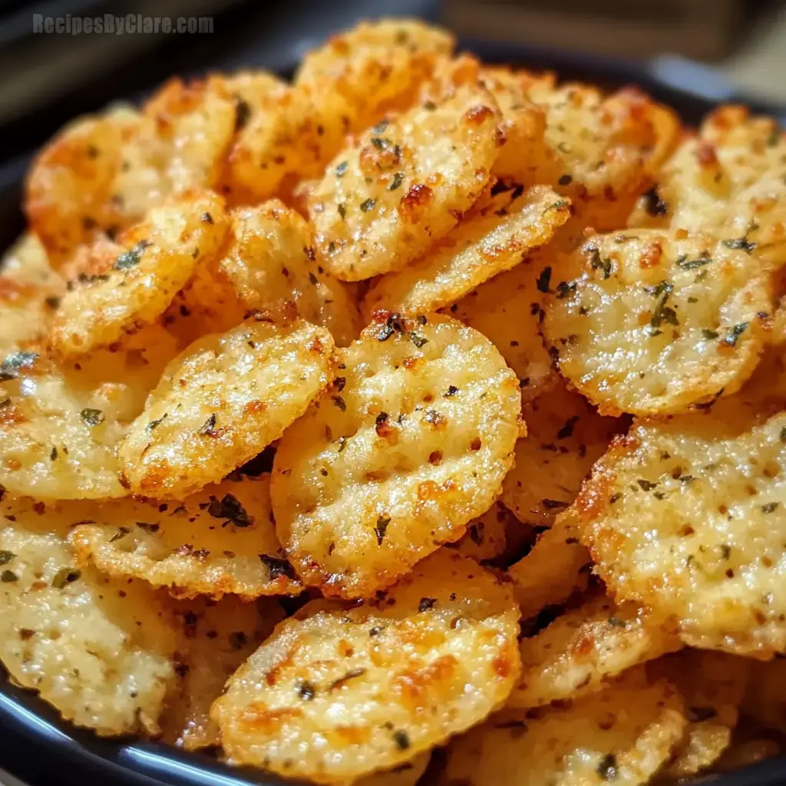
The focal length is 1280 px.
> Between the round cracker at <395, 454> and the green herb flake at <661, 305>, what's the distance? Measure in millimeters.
48 millimeters
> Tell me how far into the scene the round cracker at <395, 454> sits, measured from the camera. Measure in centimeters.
19.5 centimeters
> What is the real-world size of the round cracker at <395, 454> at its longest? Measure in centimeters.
4.6 centimeters
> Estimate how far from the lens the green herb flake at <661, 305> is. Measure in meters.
0.201 meters
